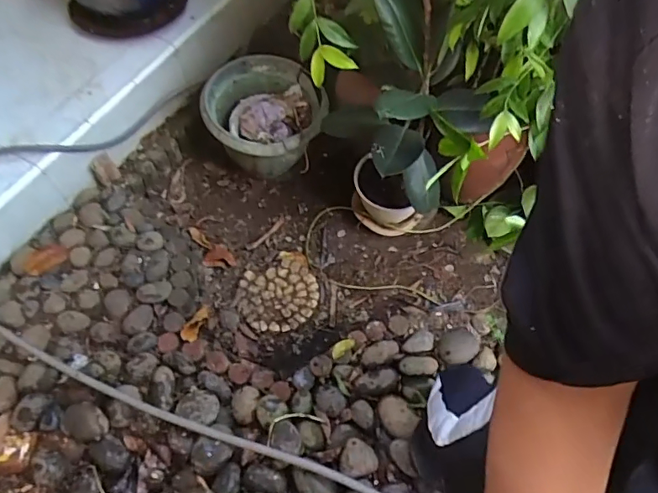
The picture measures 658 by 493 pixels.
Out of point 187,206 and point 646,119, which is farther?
point 187,206

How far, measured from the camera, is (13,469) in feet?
3.733

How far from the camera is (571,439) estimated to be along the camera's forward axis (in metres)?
0.353

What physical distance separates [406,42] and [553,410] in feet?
3.008

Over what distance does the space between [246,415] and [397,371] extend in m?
0.397

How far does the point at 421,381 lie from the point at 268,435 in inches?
15.75

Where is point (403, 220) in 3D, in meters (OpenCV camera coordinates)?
(0.233, -0.080, 1.567)

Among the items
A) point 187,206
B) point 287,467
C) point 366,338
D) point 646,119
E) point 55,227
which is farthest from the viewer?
point 187,206

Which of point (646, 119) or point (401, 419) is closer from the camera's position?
point (646, 119)

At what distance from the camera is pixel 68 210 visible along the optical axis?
150.9 centimetres

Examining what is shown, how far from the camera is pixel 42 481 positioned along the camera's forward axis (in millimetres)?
1139

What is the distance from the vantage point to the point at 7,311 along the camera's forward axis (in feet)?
4.397

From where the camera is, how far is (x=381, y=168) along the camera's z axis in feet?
3.734

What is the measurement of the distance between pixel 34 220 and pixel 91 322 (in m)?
0.370

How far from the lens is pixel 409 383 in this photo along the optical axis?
4.113 ft

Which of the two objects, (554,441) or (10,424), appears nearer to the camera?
(554,441)

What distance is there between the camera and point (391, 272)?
1.565m

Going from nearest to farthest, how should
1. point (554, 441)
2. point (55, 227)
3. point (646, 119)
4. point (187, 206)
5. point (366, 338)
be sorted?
point (646, 119), point (554, 441), point (366, 338), point (55, 227), point (187, 206)

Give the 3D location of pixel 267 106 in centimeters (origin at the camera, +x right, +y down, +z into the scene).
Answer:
(-20.0, -45.3, 161.6)

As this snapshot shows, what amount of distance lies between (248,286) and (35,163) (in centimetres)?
67.9

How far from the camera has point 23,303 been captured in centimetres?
136.0

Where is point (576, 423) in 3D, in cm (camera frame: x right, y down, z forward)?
(17.5, 12.6, 35.3)

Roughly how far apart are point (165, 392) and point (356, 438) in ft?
1.592
